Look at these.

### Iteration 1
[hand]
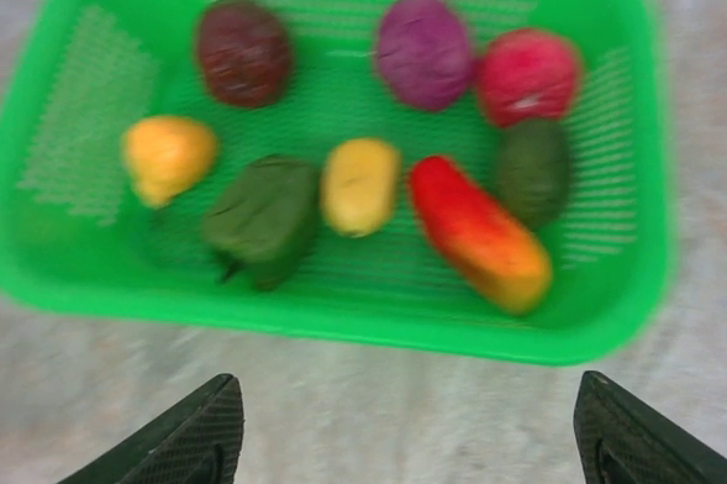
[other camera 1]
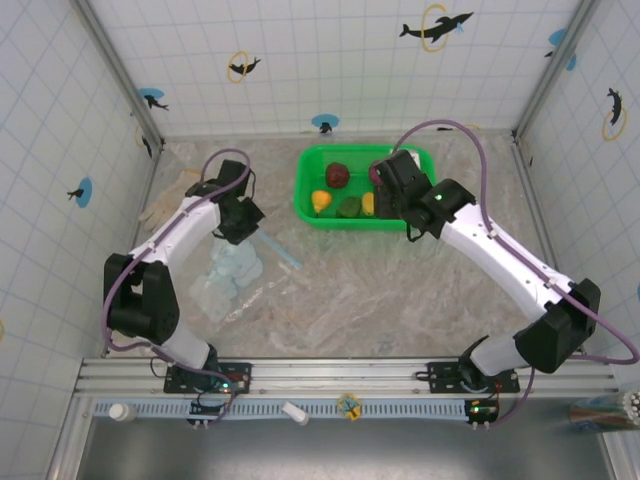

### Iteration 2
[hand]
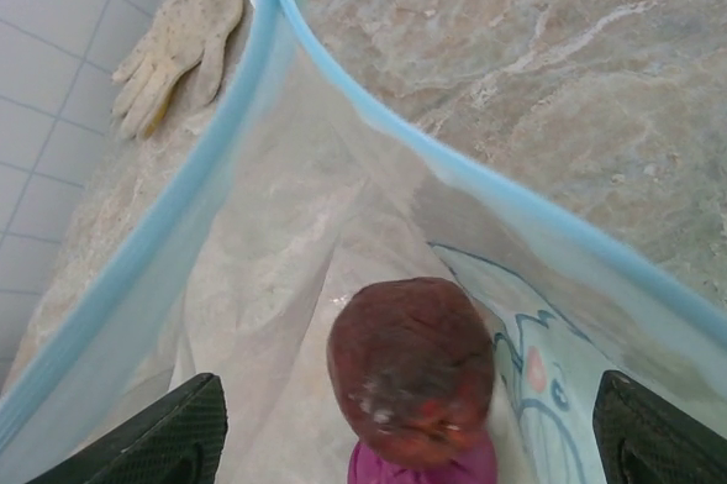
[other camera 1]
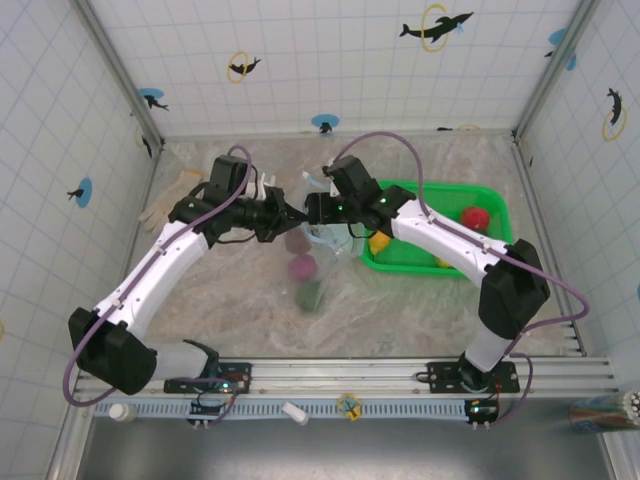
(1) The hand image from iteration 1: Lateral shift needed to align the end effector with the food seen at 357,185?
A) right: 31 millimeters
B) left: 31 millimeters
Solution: B
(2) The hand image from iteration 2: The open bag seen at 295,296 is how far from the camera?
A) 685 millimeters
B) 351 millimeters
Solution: B
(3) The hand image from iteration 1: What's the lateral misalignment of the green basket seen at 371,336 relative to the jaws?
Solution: Left: 17 millimeters.
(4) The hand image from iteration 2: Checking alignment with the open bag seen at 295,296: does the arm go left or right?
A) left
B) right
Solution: A
